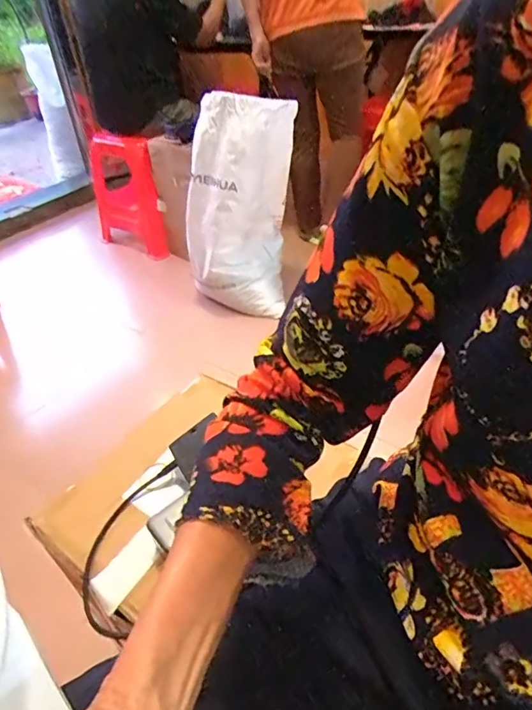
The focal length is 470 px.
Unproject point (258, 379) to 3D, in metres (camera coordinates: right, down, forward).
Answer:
(-0.006, 0.018, 0.340)

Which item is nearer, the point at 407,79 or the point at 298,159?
the point at 407,79

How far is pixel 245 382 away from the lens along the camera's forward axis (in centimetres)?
34.4

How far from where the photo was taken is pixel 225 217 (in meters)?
1.433

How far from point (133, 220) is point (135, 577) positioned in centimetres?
198.1

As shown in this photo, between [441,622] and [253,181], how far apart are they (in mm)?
1312

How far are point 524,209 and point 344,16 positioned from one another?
1.789 m

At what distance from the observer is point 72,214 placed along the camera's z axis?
96.80 inches

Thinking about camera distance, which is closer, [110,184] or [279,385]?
[279,385]

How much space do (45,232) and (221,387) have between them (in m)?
2.005

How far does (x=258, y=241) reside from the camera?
1543 millimetres

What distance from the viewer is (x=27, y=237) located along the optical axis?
229.7 centimetres

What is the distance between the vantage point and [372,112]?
222.4 cm

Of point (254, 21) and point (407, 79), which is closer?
point (407, 79)

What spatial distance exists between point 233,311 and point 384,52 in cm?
154.4

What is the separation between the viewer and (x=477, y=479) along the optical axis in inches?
9.74

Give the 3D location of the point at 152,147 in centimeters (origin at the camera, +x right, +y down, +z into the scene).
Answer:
(-43.0, -78.9, 176.8)

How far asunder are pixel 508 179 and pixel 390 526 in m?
0.273

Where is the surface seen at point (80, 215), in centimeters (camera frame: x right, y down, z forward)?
(-98.5, -74.1, 247.4)

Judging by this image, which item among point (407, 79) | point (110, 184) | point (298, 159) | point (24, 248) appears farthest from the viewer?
point (110, 184)

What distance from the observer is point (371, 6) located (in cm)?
199.8

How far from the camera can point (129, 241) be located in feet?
7.473

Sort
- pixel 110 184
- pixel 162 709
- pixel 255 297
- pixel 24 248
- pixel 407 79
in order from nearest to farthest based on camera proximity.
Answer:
pixel 162 709 → pixel 407 79 → pixel 255 297 → pixel 24 248 → pixel 110 184
